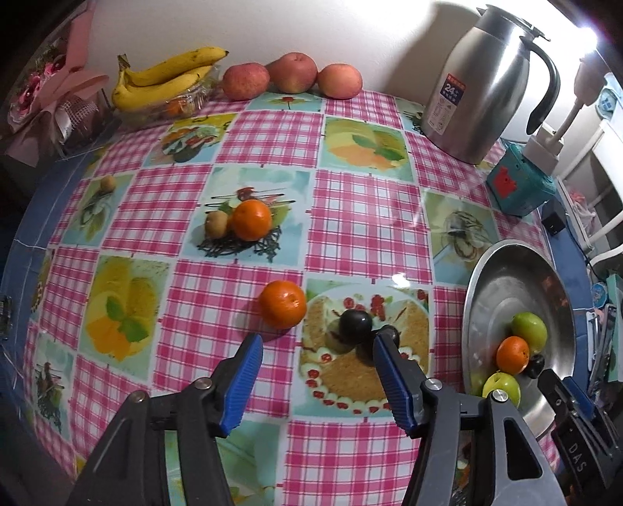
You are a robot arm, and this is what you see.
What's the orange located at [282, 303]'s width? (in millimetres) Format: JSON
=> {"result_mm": 34}
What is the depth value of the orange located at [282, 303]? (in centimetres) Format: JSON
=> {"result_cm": 16.5}
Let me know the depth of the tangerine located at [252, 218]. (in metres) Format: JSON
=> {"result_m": 0.189}
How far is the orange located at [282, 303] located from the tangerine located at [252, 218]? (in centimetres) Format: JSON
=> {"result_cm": 7.6}
